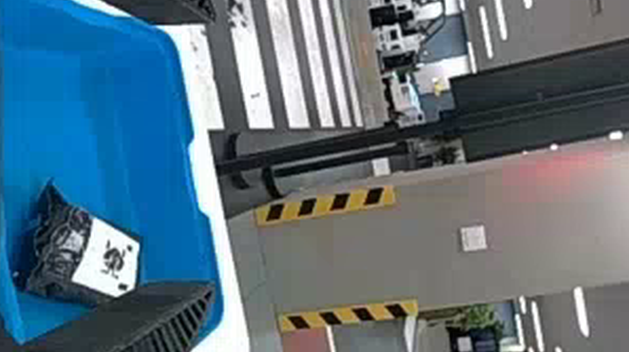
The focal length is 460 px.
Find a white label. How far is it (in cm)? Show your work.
Location: (106, 272)
Edge pixels: (100, 292), (121, 232)
Size in the image = sqrt((121 - 100)^2 + (292 - 232)^2) = 64 px
True size: about 5.5 cm
Depth = focal length * true size / size in the image = 460 * 5.5 / 64 = 39.5 cm
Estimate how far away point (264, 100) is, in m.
3.021
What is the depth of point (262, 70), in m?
3.078
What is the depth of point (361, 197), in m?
2.495
